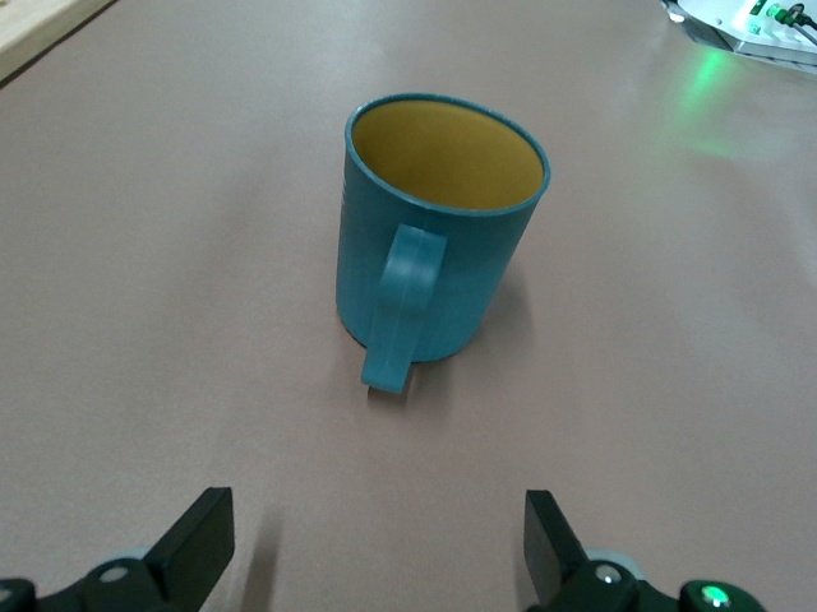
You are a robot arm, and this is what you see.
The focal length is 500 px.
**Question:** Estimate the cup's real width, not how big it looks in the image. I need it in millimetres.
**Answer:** 70 millimetres.

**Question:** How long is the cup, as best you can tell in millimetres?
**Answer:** 117 millimetres.

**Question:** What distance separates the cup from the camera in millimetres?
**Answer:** 238 millimetres.

